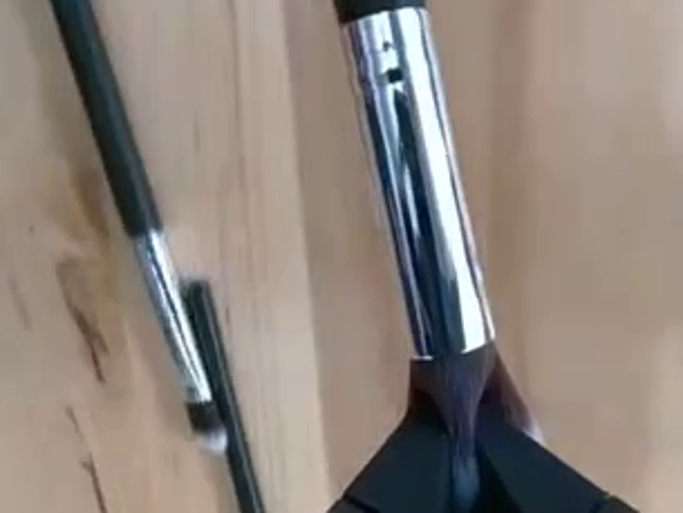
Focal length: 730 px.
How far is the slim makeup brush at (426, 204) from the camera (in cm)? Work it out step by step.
True size ≈ 1.0 cm
Endpoints: (388, 212), (462, 197)
Size in pixels = √((462 - 388)² + (212 - 197)²) = 76 px
Depth = focal length · true size / size in pixels = 730 · 1.0 / 76 = 9.6 cm
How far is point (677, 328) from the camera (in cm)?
19.0
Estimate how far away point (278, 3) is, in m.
0.157
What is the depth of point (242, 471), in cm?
18.2
